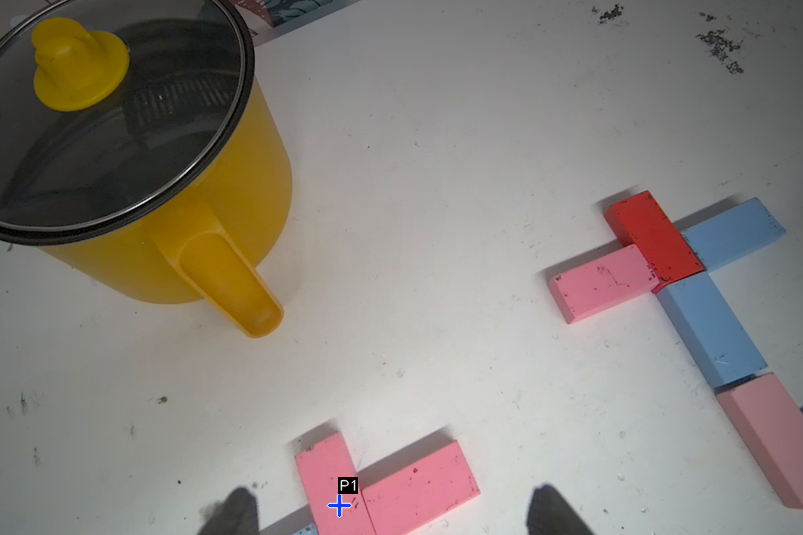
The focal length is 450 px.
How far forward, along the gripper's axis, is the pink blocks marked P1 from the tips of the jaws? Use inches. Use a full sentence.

For the fingertips to be even with the pink blocks marked P1, the arm must advance 4.0 inches.

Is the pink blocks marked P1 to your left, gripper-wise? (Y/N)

Y

